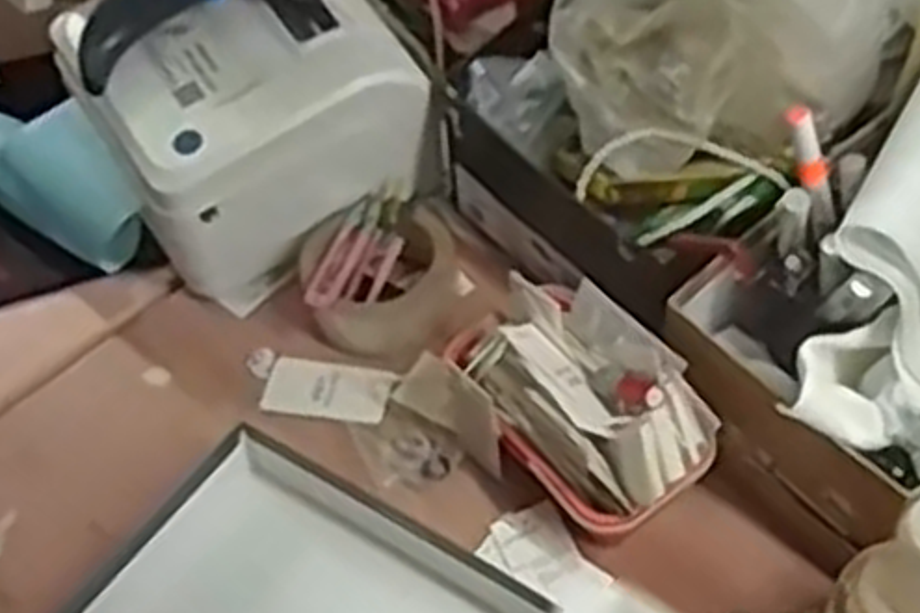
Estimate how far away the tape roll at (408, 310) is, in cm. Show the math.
Edges: (299, 269), (462, 269)
True span ≈ 10.9 cm
Span in the image = 462 − 299 = 163 px
Focal length ≈ 1340 px
Distance = focal length × true span ÷ span in the image = 1340 × 10.9 ÷ 163 = 89.6 cm
